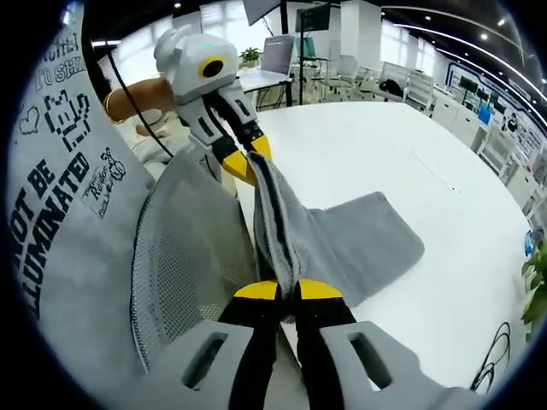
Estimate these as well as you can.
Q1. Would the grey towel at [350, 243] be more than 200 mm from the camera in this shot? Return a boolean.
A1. true

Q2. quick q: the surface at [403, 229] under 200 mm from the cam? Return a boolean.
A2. false

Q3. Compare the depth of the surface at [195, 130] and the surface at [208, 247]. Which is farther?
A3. the surface at [208, 247]

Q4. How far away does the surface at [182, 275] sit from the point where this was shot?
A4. 168 mm

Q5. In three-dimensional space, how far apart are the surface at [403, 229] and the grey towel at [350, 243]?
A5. 125 mm

